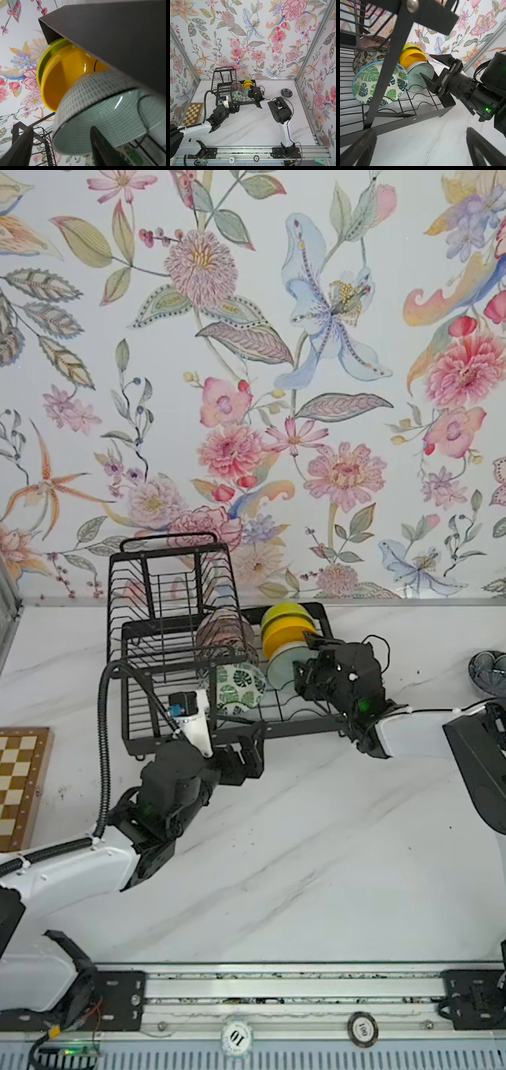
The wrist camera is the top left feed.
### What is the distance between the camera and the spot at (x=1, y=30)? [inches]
Looks like 7.8 inches.

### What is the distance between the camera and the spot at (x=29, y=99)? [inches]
Looks like 16.1 inches.

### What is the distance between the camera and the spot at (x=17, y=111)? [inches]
Looks like 16.2 inches.

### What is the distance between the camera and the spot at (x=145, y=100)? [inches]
Looks like 4.3 inches.

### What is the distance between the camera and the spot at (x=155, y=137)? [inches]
Looks like 4.9 inches.

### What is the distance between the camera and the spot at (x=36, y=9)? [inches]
Looks like 8.6 inches.

